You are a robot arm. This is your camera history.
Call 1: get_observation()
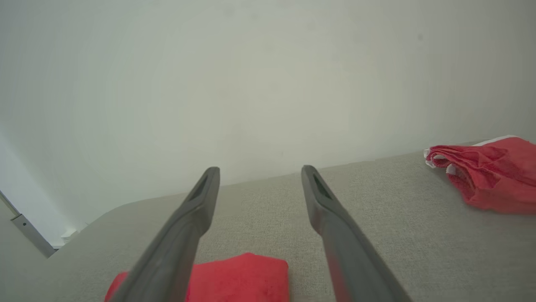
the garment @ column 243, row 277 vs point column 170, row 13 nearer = the garment @ column 243, row 277
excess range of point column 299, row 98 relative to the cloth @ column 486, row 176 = 0.317 metres
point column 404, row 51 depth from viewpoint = 0.451 metres
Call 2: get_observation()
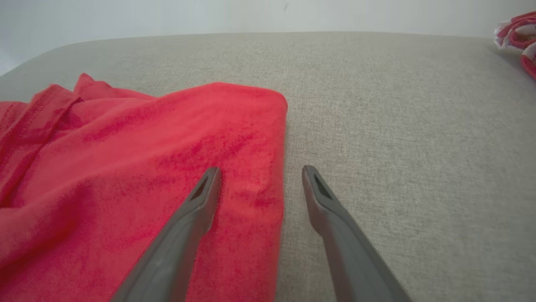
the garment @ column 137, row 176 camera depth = 0.112 metres
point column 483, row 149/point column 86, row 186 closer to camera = point column 86, row 186
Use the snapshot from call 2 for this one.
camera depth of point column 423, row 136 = 0.145 metres
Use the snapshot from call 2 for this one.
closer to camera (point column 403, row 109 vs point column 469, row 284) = point column 469, row 284
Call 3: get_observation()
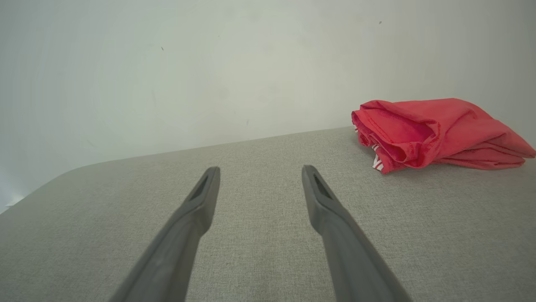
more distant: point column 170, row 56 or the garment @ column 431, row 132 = point column 170, row 56
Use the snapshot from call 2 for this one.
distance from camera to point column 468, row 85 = 0.180 metres
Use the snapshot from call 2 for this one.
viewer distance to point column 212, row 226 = 0.103 metres
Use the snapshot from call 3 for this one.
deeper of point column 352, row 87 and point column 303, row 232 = point column 352, row 87
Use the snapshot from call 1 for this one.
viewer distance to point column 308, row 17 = 0.463 metres
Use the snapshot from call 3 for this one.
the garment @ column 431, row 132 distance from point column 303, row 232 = 0.210 metres
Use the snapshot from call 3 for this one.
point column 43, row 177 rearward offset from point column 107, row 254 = 0.552 metres
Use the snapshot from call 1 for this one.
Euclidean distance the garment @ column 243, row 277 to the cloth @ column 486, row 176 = 0.289 metres
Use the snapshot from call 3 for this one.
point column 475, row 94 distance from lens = 0.546 metres
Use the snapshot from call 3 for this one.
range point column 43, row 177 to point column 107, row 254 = 0.904 metres
